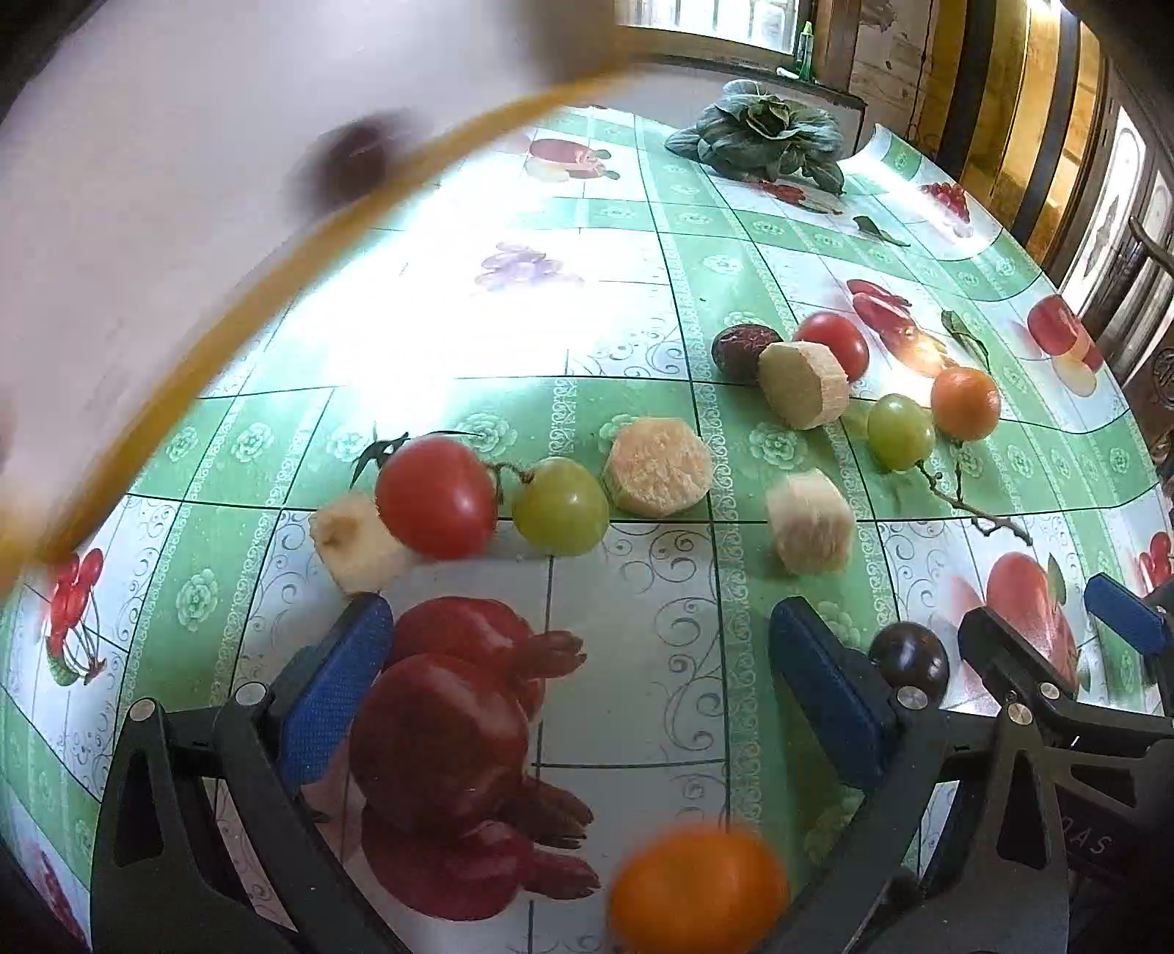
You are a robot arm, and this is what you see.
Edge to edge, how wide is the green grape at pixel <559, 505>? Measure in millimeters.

about 24 mm

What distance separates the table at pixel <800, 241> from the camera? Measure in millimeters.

about 250 mm

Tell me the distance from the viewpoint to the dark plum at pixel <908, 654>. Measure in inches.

about 3.4 in

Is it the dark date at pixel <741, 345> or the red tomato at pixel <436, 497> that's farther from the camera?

the dark date

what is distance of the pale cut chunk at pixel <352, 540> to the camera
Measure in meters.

about 0.099 m

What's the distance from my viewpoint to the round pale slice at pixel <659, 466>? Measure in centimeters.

about 12.6 cm

